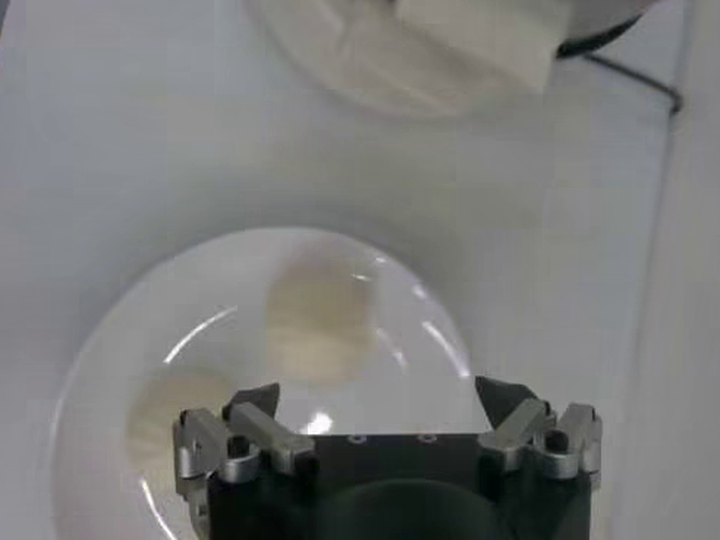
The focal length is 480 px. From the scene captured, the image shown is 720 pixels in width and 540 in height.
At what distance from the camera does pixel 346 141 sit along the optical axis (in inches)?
15.91

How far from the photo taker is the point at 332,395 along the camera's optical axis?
38.8cm

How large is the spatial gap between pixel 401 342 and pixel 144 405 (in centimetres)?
20.2

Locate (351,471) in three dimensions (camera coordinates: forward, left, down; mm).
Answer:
(146, 3, 61)

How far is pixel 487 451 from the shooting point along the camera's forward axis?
149mm

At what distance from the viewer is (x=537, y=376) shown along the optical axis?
46.8 centimetres

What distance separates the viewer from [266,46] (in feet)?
1.263

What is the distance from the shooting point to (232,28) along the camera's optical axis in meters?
0.377

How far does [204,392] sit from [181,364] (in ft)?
0.089

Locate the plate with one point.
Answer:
(181, 294)

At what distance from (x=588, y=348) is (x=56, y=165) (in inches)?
19.50

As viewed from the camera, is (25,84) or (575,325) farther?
(575,325)

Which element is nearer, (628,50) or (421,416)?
(421,416)

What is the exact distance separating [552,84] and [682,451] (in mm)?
371

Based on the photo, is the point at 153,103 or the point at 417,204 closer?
the point at 153,103

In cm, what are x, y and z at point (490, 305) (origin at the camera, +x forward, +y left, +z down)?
(45.0, -12.1, 3.4)

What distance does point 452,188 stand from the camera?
1.436 feet

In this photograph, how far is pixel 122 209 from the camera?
0.345m
